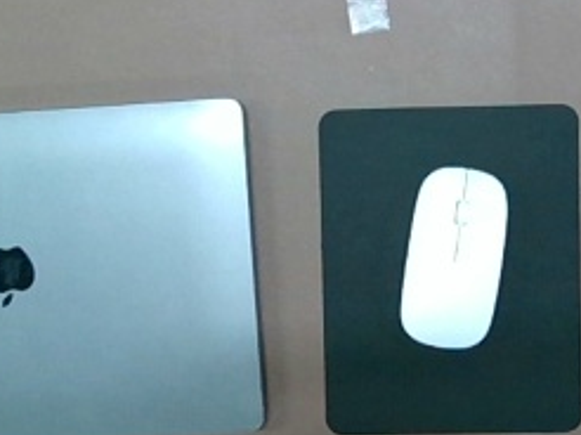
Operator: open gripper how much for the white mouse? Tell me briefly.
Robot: roughly 2.4 in
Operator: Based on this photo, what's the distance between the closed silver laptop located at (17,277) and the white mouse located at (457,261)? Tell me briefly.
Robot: Approximately 10.9 in.
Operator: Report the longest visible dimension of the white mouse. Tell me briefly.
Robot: I'd say 4.5 in.
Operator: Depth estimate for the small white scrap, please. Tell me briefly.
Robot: Close to 22.6 in.
